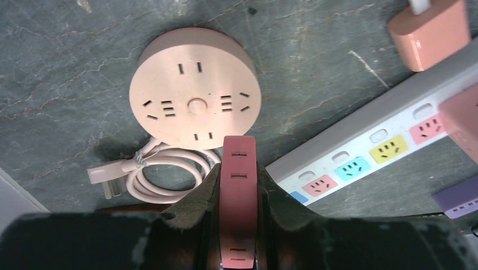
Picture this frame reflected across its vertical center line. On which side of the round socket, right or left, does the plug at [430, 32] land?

left

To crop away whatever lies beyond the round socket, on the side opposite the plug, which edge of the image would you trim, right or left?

left

